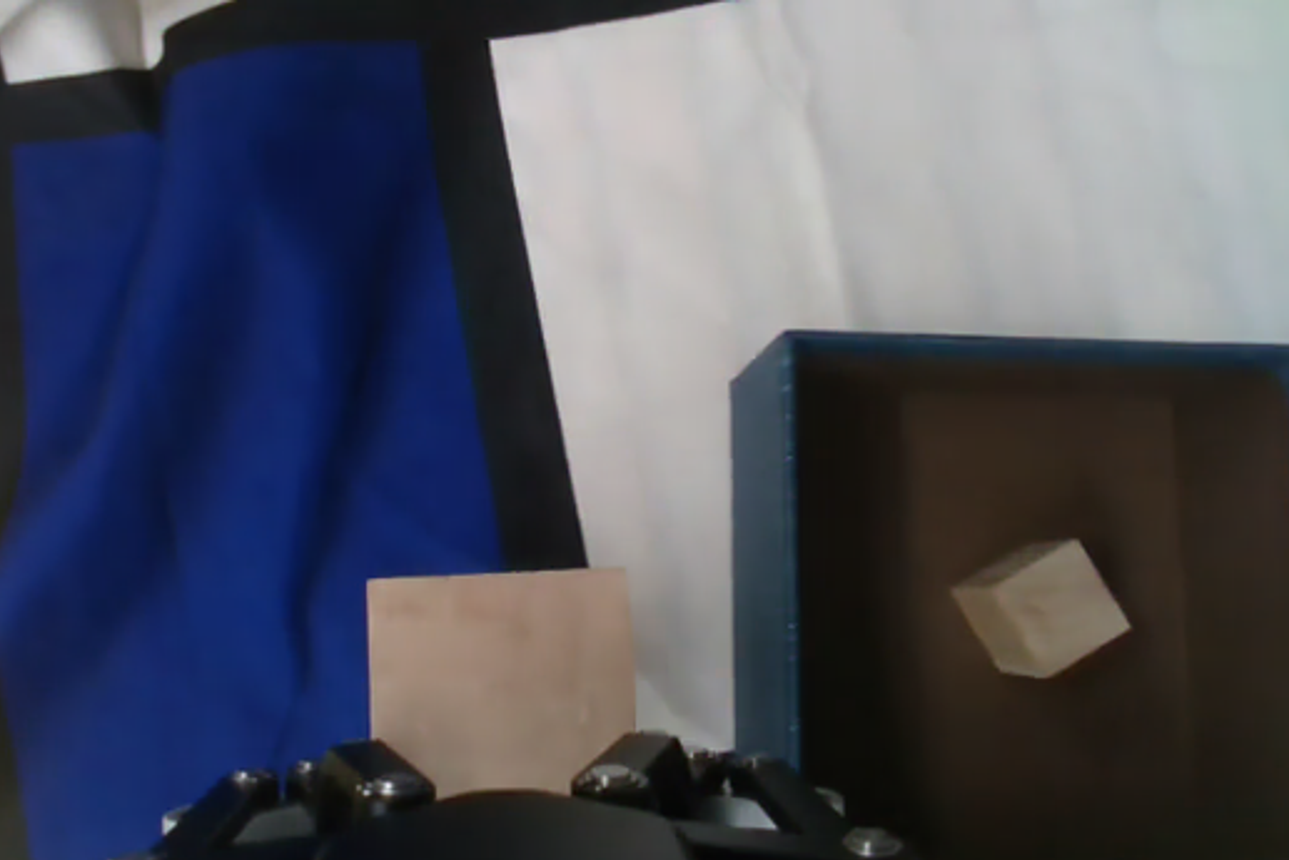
width of the small tan cube at pixel (1040, 606)?
Options: 0.148 m | 0.061 m | 0.039 m | 0.095 m
0.039 m
